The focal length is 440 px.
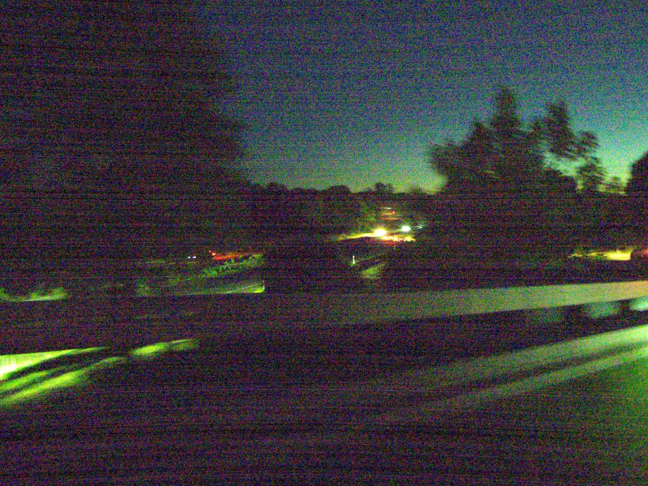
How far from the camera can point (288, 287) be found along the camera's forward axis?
22045 mm

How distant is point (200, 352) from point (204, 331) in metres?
10.9

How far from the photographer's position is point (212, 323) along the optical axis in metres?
12.7

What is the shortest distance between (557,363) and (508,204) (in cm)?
771

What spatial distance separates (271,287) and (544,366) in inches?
759

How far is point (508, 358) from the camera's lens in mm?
5082

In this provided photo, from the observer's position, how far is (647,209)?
200 ft

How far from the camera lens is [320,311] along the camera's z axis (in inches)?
657

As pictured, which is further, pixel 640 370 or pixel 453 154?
pixel 453 154

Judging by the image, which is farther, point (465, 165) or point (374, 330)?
point (465, 165)

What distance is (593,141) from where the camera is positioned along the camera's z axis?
11612 millimetres

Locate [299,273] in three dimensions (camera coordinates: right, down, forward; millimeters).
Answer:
(-1274, 1470, 22150)

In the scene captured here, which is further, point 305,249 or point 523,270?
point 305,249

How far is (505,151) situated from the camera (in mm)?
10721

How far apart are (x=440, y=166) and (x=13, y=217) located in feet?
37.2

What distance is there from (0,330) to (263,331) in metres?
21.3

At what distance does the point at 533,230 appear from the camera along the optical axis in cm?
1310

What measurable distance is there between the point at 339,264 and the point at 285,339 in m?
20.2

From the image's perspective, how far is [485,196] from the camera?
45.0 feet

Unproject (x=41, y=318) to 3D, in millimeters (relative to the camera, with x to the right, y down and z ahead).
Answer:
(-18710, 4827, 27402)

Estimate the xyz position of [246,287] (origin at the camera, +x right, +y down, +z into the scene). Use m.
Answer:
(-7.27, 3.97, 40.19)

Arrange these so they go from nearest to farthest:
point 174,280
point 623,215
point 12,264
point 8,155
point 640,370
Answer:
point 640,370, point 8,155, point 12,264, point 174,280, point 623,215

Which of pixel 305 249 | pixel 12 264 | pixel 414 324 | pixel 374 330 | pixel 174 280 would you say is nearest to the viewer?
pixel 374 330
